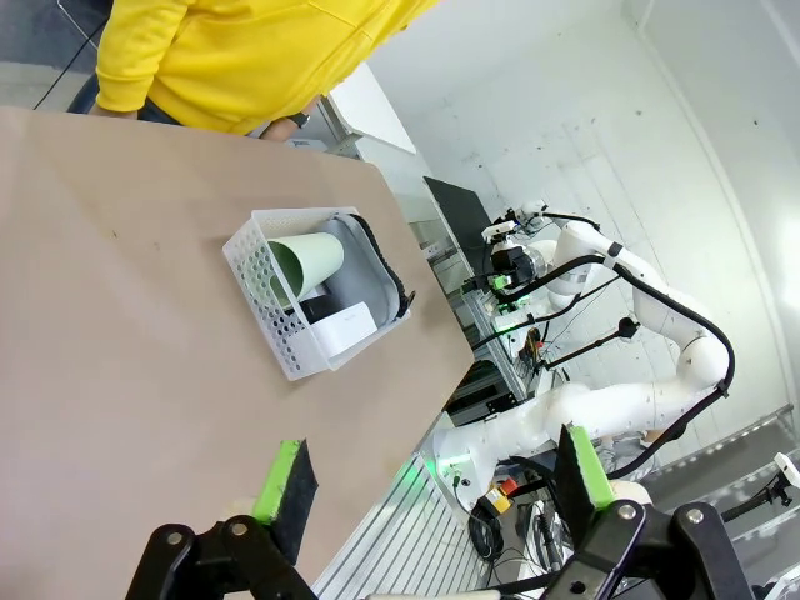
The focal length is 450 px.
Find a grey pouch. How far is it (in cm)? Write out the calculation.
Pixel: (365, 278)
Opposite edges: (327, 222), (387, 324)
Span in the image = √((387 − 327)² + (324 − 222)²) = 118 px
True span ≈ 18.5 cm
Depth = focal length × true span ÷ span in the image = 450 × 18.5 ÷ 118 = 70.6 cm
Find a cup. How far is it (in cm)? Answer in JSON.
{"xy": [309, 256], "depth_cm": 58.7}
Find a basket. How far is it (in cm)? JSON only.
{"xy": [288, 331], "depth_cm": 53.0}
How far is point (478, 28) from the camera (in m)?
2.251
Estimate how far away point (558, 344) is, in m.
2.913
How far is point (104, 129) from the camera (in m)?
0.434
